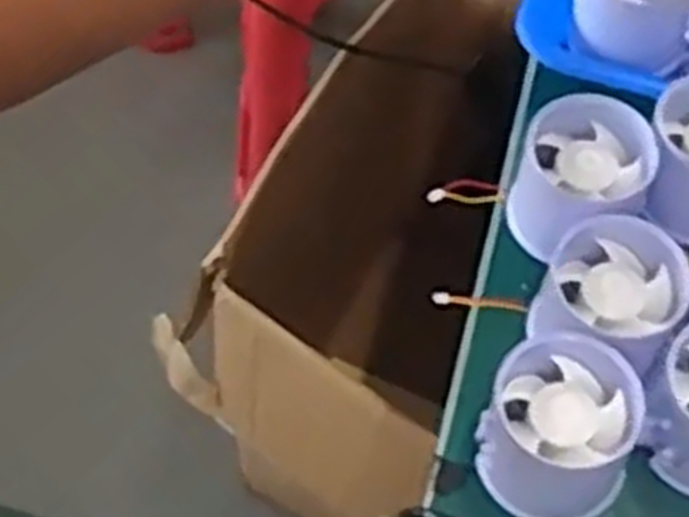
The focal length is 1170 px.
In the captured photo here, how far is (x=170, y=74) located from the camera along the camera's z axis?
1482 millimetres

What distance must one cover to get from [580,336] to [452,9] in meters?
0.638

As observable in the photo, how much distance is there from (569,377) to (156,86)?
1124 mm

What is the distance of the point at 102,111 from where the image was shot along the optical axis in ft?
4.753

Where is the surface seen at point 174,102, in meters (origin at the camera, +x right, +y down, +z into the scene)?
(-0.219, -0.201, 1.498)

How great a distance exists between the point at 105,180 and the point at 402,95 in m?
0.592

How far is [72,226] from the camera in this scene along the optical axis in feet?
4.915

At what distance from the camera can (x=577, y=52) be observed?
0.545 meters

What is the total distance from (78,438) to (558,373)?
0.882 m

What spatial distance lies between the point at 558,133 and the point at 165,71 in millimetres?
1057

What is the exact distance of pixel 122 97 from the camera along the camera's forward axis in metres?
1.459

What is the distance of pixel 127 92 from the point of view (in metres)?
1.457

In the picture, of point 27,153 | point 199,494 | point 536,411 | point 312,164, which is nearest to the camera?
point 536,411

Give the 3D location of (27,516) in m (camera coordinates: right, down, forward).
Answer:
(-0.322, 0.261, 1.202)

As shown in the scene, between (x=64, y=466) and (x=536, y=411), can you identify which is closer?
(x=536, y=411)

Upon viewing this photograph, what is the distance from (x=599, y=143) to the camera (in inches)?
19.00

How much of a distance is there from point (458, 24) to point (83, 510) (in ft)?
2.026

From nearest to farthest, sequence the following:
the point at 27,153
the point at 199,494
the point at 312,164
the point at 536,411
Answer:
the point at 536,411 < the point at 312,164 < the point at 199,494 < the point at 27,153

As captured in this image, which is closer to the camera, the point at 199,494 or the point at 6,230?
the point at 199,494

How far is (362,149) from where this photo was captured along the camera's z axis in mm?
1062

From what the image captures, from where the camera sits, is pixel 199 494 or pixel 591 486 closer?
pixel 591 486

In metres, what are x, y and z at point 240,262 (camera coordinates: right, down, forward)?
(-0.098, 0.004, 1.110)

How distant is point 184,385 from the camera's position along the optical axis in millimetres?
1009
